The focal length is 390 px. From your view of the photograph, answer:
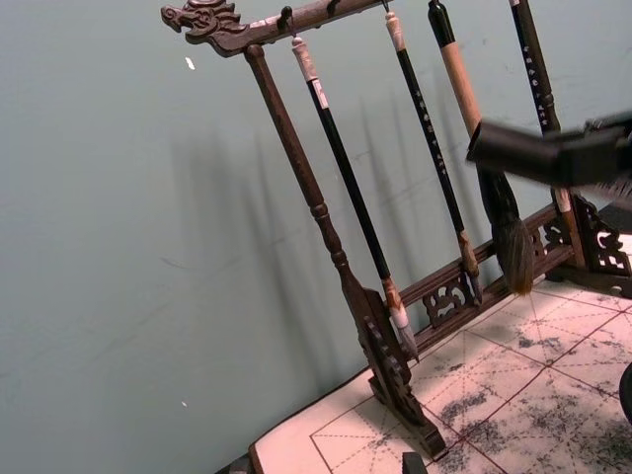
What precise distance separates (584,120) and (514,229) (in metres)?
0.28

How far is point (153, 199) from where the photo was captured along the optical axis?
34.3cm

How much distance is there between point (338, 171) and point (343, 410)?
22.3cm

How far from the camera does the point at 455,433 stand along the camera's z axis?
0.28 m

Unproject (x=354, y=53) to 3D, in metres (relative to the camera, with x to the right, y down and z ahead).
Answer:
(0.037, -0.178, 0.390)

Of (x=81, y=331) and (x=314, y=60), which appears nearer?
(x=81, y=331)

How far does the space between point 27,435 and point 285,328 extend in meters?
0.23

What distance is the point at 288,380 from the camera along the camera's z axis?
0.39 meters

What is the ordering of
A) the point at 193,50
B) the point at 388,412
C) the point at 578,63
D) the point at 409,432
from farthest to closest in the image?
the point at 578,63 > the point at 193,50 > the point at 388,412 > the point at 409,432

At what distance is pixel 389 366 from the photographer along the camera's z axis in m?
0.28

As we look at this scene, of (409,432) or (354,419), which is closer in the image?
(409,432)

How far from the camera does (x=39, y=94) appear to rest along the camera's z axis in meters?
0.31

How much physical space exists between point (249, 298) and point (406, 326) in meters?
0.16

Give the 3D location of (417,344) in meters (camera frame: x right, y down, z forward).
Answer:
(0.076, 0.087, 0.298)

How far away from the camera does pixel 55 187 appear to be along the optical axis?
31.8cm

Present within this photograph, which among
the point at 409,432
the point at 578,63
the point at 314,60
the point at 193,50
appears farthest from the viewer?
the point at 578,63

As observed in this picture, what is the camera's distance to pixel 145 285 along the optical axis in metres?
0.35

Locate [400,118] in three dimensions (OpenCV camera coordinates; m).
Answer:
(0.087, -0.119, 0.410)

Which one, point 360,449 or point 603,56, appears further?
point 603,56

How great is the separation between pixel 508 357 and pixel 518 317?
49 millimetres

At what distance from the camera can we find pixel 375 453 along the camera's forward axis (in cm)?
28.6

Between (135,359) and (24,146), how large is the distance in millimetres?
201

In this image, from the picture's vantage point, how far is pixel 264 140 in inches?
14.49
